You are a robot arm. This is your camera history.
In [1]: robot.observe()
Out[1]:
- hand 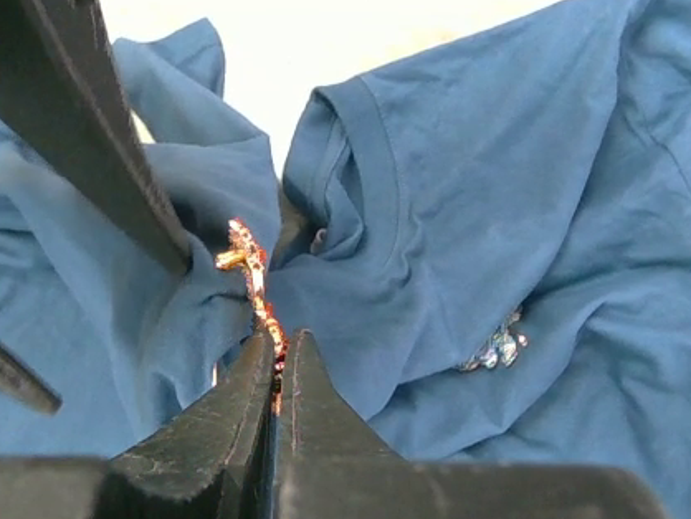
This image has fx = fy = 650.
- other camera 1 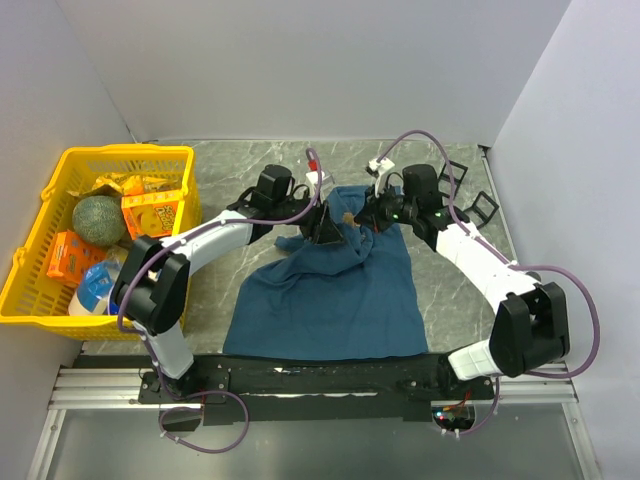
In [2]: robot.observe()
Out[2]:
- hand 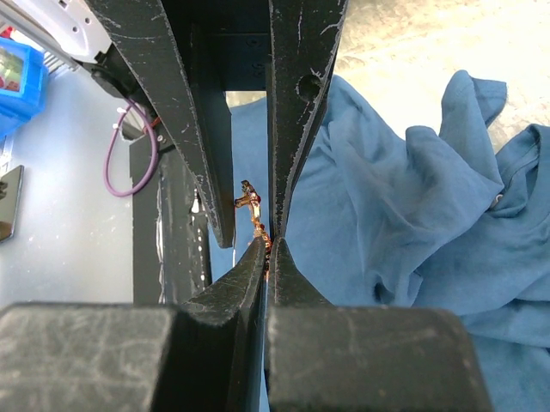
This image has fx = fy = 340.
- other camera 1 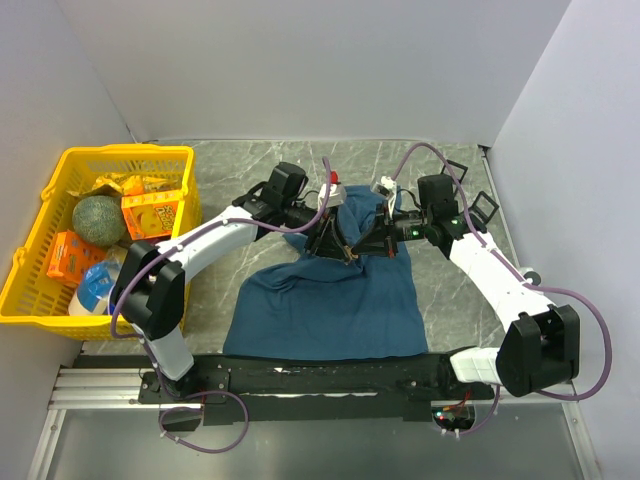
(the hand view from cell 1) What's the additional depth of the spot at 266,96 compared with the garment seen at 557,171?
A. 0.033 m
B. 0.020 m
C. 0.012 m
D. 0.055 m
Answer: D. 0.055 m
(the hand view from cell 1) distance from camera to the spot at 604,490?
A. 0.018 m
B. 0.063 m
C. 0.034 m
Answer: C. 0.034 m
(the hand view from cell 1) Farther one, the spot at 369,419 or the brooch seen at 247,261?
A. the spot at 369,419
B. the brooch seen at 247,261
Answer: A. the spot at 369,419
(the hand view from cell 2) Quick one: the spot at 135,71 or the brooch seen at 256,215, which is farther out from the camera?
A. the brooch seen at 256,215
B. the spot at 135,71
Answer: A. the brooch seen at 256,215
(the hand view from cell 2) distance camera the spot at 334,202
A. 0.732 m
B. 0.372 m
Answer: B. 0.372 m
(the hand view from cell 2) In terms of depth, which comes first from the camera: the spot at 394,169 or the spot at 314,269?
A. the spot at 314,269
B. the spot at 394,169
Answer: B. the spot at 394,169
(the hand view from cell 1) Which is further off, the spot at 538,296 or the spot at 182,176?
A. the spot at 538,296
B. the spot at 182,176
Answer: A. the spot at 538,296
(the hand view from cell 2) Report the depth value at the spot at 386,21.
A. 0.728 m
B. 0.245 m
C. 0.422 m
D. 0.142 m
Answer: C. 0.422 m
